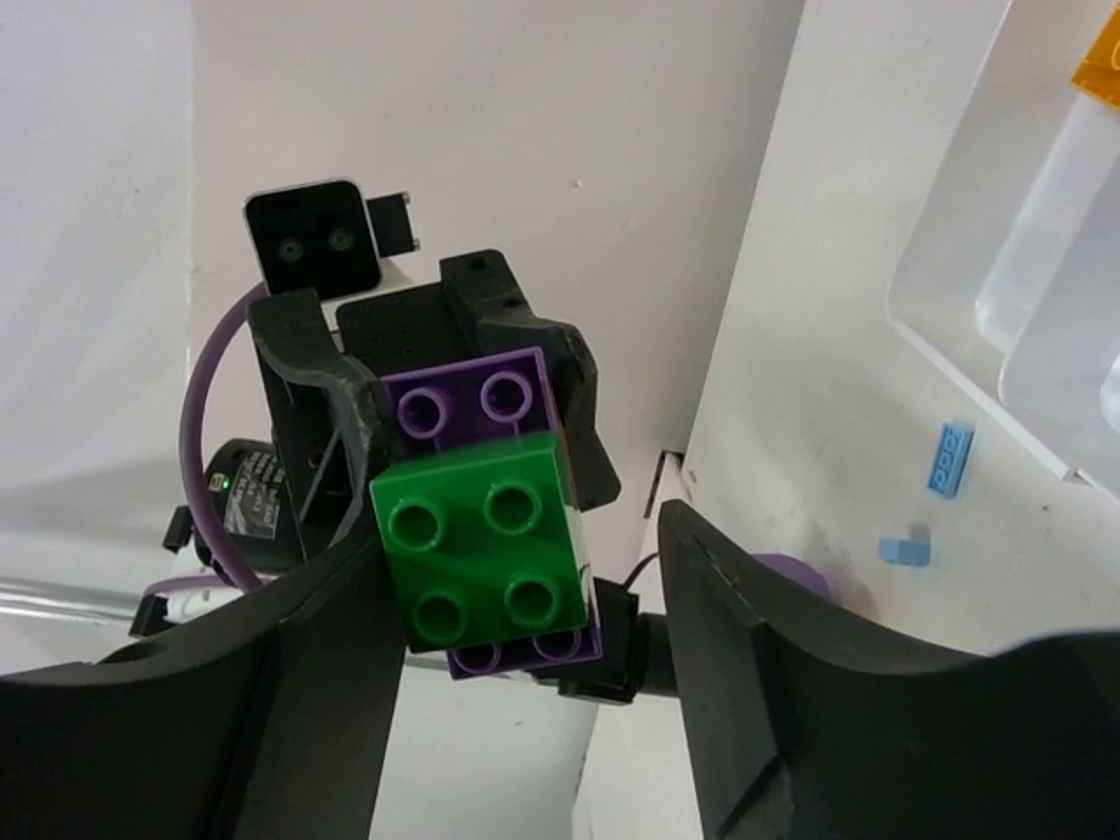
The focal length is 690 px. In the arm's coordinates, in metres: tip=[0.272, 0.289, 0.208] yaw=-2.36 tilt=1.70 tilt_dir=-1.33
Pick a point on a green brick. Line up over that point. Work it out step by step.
Green brick: at (480, 520)
Going straight down, the gripper lands at: (539, 514)
Gap right in the picture ~ 0.012 m, after correcting for the viewing angle (in raw pixels, the point is left of the landing spot)
Gap up in the picture ~ -0.030 m
Picture right, in the arm's axes = (cos(yaw), sin(yaw)) = (cos(-2.36), sin(-2.36)) = (-0.710, -0.704)
Picture up, in the arm's axes = (-sin(yaw), cos(yaw)) = (0.704, -0.710)
Move = gap right * picture right + gap up * picture up = 0.012 * (-0.710, -0.704) + (-0.030) * (0.704, -0.710) = (-0.030, 0.013) m
Target = tip + move = (0.272, 0.289) + (-0.030, 0.013) = (0.242, 0.302) m
Distance to move = sqrt((-0.030)**2 + 0.013**2) = 0.033 m
Already lined up (within 0.02 m)? 0.033 >= 0.02, so no
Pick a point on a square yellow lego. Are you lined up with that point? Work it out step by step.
Square yellow lego: at (1091, 79)
Going straight down, the gripper lands at: (539, 514)
Gap right in the picture ~ 0.141 m
Gap up in the picture ~ 0.117 m
Picture right, in the arm's axes = (cos(yaw), sin(yaw)) = (cos(-2.36), sin(-2.36)) = (-0.710, -0.704)
Picture up, in the arm's axes = (-sin(yaw), cos(yaw)) = (0.704, -0.710)
Move = gap right * picture right + gap up * picture up = 0.141 * (-0.710, -0.704) + 0.117 * (0.704, -0.710) = (-0.018, -0.182) m
Target = tip + move = (0.272, 0.289) + (-0.018, -0.182) = (0.254, 0.107) m
Distance to move = sqrt((-0.018)**2 + (-0.182)**2) = 0.183 m
Lined up (within 0.02 m)? 0.183 >= 0.02, so no
